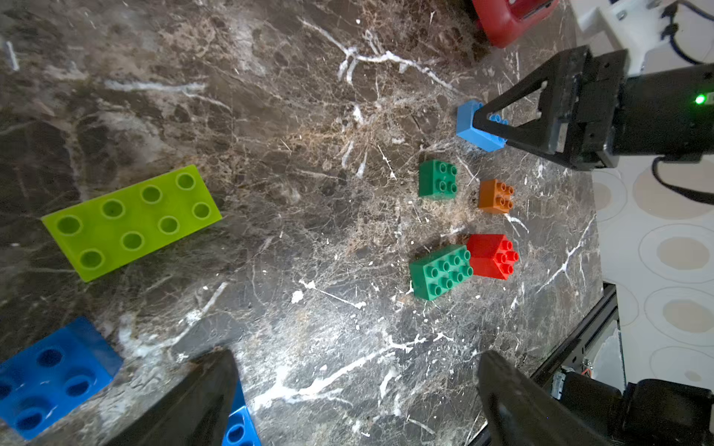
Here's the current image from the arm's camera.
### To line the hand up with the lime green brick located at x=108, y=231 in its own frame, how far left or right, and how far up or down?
11.6cm left and 3.2cm up

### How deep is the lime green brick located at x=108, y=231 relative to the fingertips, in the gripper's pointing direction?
4.1cm

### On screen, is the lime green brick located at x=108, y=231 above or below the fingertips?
above

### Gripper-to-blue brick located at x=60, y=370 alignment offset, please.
12.7cm left and 1.4cm down

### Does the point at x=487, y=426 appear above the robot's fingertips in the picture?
no

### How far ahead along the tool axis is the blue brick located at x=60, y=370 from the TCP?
0.7cm

